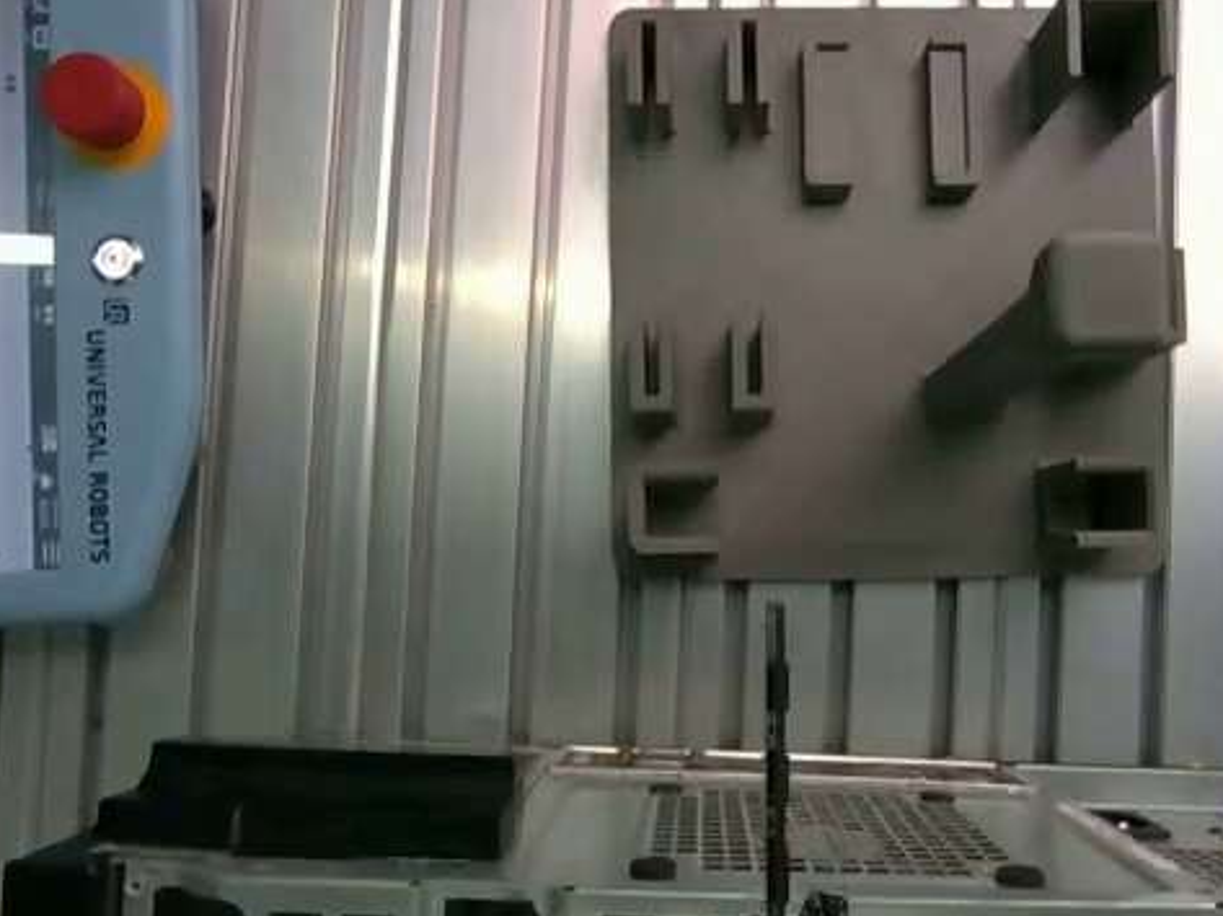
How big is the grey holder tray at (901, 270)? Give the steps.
Actual size: about 21.5 cm
Edge pixels: (893, 11), (900, 577)
Apparent size = sqrt((900 - 893)^2 + (577 - 11)^2) = 566 px
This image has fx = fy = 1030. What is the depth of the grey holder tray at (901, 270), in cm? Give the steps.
Depth = focal length * actual size / apparent size = 1030 * 21.5 / 566 = 39.1 cm
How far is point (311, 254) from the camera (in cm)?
38.5
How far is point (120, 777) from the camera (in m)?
0.375
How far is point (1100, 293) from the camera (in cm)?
24.4
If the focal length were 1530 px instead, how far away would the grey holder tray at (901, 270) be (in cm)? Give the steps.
Depth = focal length * actual size / apparent size = 1530 * 21.5 / 566 = 58.1 cm
